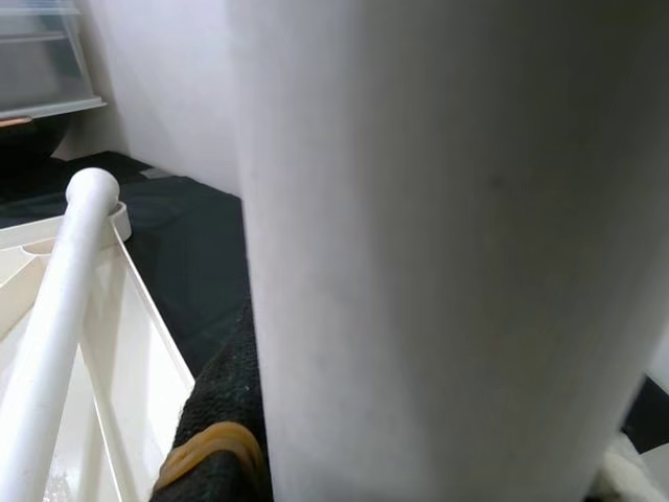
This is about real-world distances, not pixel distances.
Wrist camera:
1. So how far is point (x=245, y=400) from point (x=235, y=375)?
0.4 cm.
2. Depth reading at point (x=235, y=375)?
6.7 cm.
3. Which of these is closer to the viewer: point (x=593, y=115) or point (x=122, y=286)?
Point (x=593, y=115).
